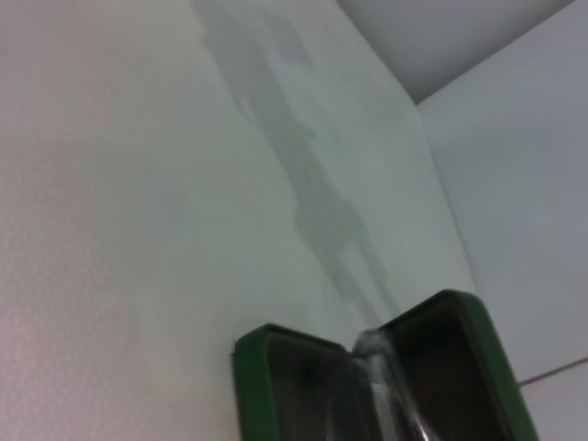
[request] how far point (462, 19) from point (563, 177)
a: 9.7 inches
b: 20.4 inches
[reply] a
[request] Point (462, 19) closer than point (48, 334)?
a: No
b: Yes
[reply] a
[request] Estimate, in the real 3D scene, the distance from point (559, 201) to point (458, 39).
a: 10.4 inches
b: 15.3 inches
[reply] a
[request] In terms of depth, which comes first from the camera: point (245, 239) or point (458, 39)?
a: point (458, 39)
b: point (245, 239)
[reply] b
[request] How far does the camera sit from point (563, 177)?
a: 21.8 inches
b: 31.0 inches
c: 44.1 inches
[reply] a
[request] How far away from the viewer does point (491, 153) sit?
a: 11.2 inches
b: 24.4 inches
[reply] b
